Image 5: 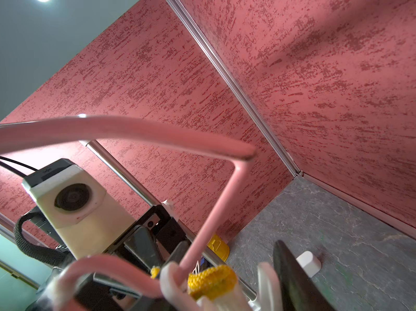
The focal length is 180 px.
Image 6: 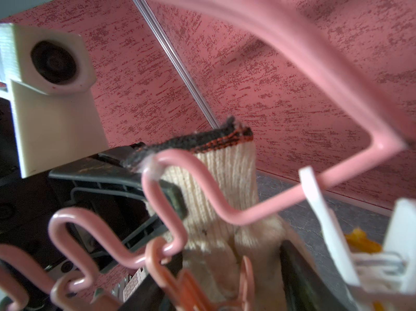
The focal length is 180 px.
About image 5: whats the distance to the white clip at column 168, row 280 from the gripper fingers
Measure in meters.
0.037 m
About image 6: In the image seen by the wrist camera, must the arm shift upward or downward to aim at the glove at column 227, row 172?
up
